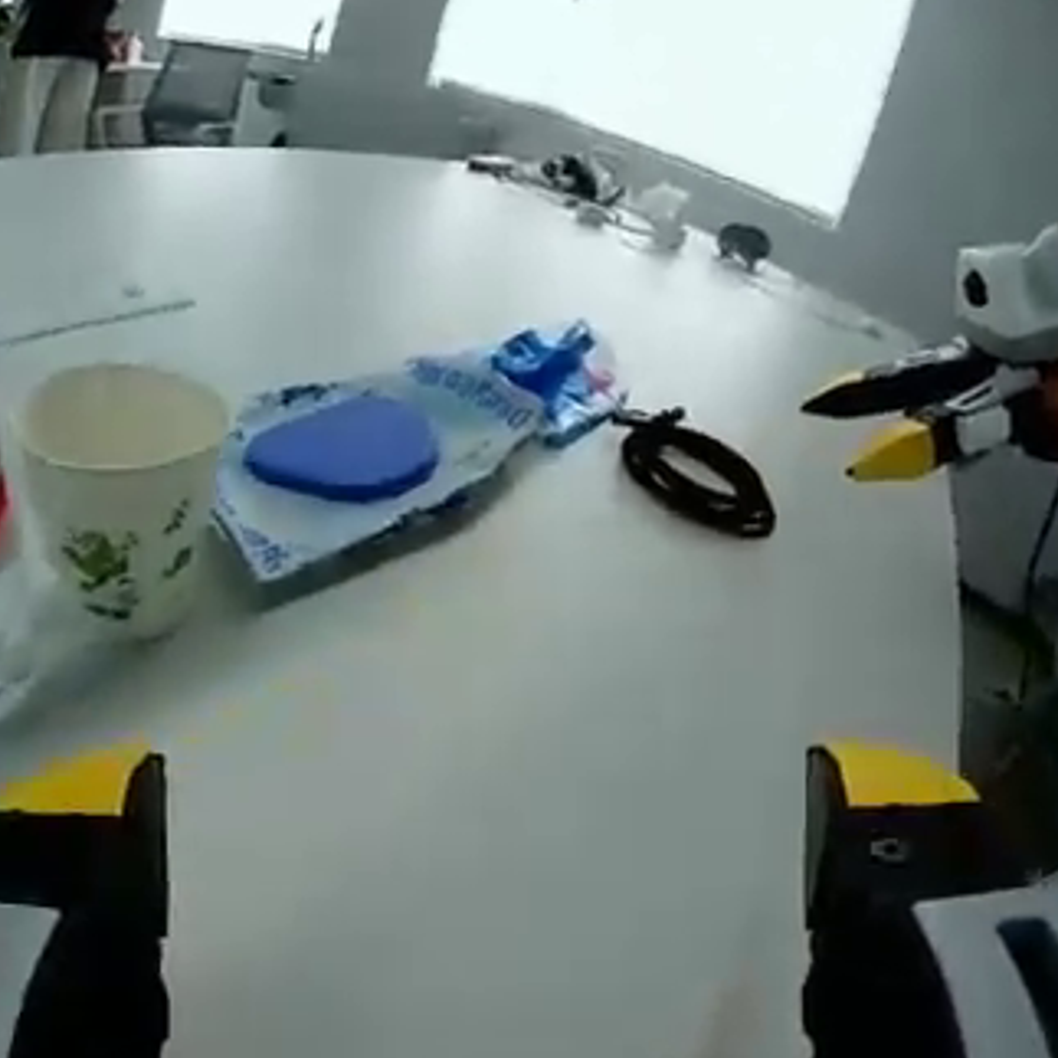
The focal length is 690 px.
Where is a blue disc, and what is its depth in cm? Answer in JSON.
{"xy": [368, 447], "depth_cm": 34.4}
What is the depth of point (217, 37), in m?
3.25
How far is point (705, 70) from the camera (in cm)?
203.7
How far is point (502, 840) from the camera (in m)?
0.20
